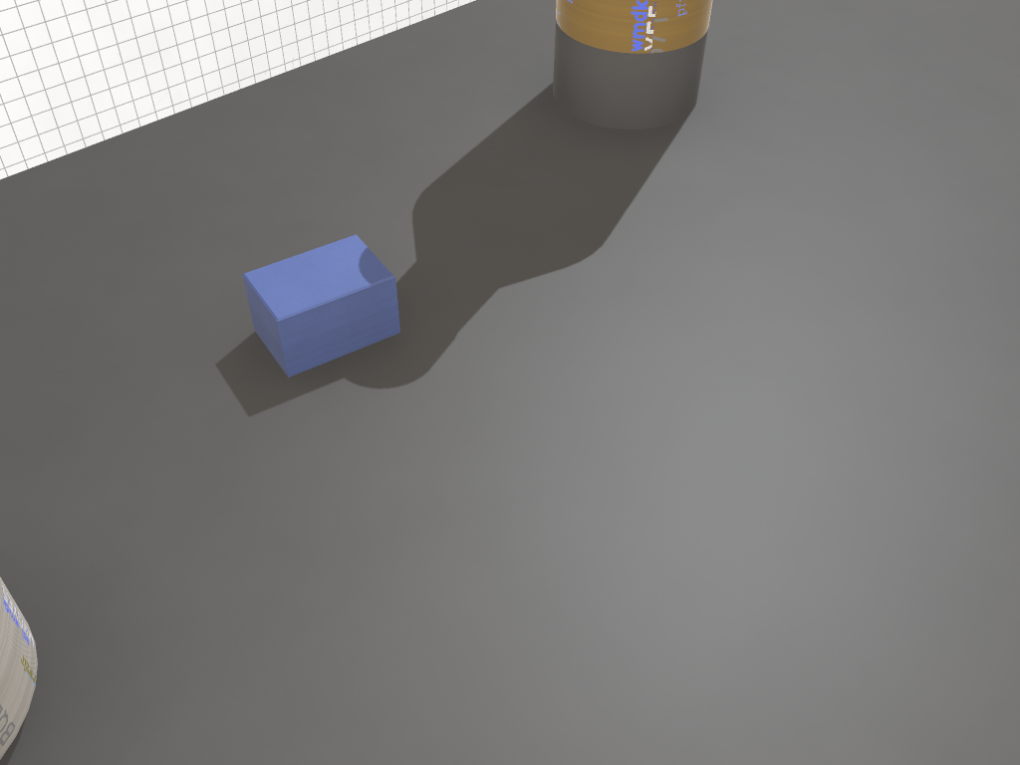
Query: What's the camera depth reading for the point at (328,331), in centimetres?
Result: It's about 36.1 centimetres away.
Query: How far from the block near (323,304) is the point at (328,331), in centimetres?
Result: It's about 1.3 centimetres.
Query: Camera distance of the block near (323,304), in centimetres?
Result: Depth: 35.2 centimetres.
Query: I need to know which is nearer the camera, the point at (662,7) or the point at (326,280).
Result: The point at (326,280) is nearer.
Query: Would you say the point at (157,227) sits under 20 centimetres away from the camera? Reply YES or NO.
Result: NO
